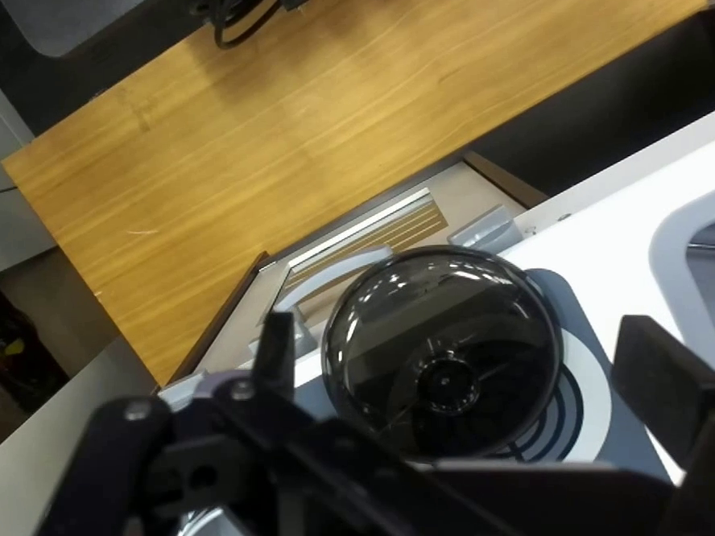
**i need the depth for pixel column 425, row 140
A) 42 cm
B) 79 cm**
B

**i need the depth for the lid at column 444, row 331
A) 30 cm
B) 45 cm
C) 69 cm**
A

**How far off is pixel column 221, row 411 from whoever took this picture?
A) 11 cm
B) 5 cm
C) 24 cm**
A

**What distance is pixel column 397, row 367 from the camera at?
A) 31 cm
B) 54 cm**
A

